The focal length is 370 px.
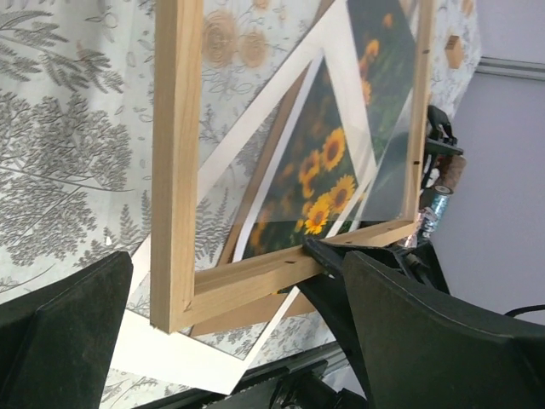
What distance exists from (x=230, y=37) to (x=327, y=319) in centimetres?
22.4

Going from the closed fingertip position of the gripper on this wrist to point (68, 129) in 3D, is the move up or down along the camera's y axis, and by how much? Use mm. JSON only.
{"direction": "up", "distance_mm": 65}

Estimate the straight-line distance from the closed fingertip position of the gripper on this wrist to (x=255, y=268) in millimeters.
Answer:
83

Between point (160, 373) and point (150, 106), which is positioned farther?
point (160, 373)

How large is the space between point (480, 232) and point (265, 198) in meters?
0.681

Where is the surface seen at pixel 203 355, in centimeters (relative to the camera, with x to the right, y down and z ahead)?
(-7.8, 17.1, 40.6)

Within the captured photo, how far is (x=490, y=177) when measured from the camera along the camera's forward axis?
872 millimetres

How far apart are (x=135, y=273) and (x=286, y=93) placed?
21.3cm

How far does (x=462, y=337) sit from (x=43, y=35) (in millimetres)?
219

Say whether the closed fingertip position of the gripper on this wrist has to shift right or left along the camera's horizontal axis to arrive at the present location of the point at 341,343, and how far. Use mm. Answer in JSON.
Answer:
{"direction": "right", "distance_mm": 64}

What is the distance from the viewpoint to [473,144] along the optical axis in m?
0.899

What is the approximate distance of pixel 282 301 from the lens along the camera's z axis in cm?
50.8

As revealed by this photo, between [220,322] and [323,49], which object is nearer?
[323,49]

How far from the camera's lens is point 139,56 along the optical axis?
0.737ft

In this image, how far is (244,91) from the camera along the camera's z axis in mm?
309

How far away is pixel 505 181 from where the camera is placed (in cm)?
85.6

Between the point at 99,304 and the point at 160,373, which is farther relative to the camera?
the point at 160,373

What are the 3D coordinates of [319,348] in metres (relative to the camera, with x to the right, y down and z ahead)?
(0.090, 0.281, 0.720)

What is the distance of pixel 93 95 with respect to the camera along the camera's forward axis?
0.210m

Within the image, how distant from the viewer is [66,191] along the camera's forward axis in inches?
8.55

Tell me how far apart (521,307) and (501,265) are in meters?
0.092

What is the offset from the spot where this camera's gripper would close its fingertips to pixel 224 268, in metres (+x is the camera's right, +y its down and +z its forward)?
(-0.016, 0.019, 0.071)

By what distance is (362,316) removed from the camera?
0.129m

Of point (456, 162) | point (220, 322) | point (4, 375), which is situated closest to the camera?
point (4, 375)

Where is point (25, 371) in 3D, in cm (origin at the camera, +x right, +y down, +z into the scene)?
(-5.2, 3.5, 7.2)

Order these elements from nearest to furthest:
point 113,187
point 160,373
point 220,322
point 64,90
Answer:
1. point 64,90
2. point 113,187
3. point 160,373
4. point 220,322

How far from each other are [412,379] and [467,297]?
2.906 ft
